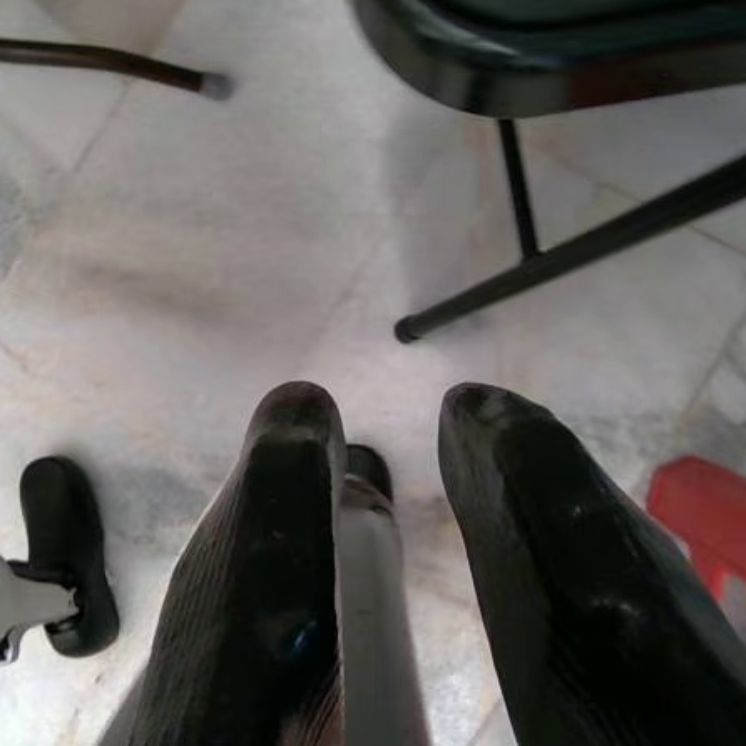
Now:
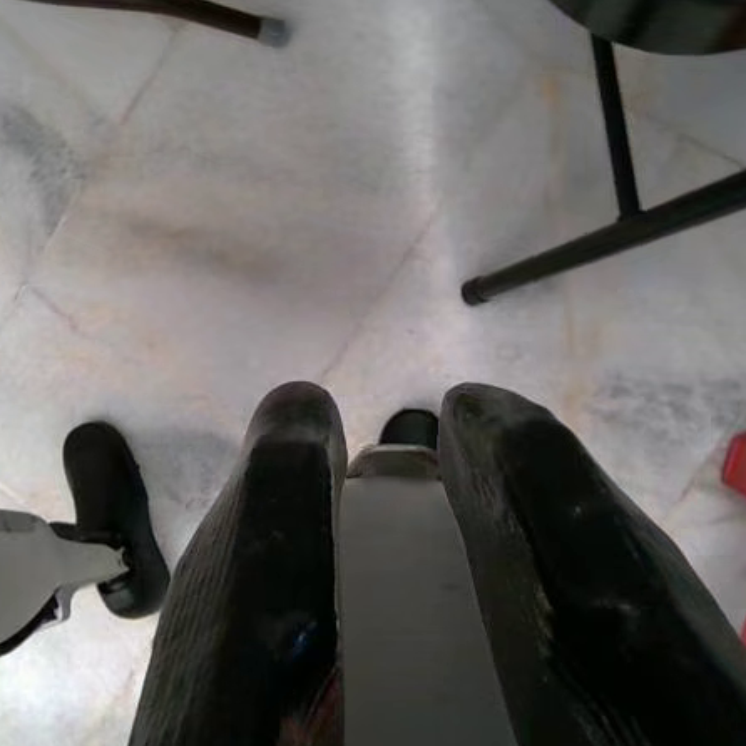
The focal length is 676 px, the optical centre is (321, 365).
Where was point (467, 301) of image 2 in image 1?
[401, 340]
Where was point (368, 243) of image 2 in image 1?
[307, 284]
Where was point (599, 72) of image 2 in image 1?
[500, 124]
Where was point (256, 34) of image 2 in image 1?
[199, 88]
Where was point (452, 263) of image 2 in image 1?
[386, 303]
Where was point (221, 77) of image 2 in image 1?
[168, 129]
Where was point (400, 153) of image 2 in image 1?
[336, 199]
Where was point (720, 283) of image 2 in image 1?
[639, 320]
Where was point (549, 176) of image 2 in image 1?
[476, 220]
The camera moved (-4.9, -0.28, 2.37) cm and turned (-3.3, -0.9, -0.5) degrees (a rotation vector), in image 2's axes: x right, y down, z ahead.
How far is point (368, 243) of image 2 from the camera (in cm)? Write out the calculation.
Same point in image 1: (307, 284)
Lens distortion: small
Corrected for the turn = (307, 284) rotated by (3.3, 0.9, 0.5) degrees = (318, 244)
Disparity in x = 318 - 368 = -50 px
Pixels from centre = 318 - 321 = -3 px
Depth = (focal length * move right - pixels from centre * move ahead) / disparity = (676 * (-4.9) - (-3) * 2.37) / (-50) = (-3312.4 - (-7.11)) / (-50) = -3305.29 / (-50) = 66.1 cm
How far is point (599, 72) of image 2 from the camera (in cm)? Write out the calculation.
Same point in image 1: (500, 124)
Lens distortion: small
Corrected for the turn = (500, 124) rotated by (3.3, 0.9, 0.5) degrees = (518, 80)
Disparity in x = 518 - 599 = -81 px
Pixels from centre = 518 - 321 = 197 px
Depth = (focal length * move right - pixels from centre * move ahead) / disparity = (676 * (-4.9) - 197 * 2.37) / (-81) = (-3312.4 - 466.89) / (-81) = -3779.29 / (-81) = 46.7 cm
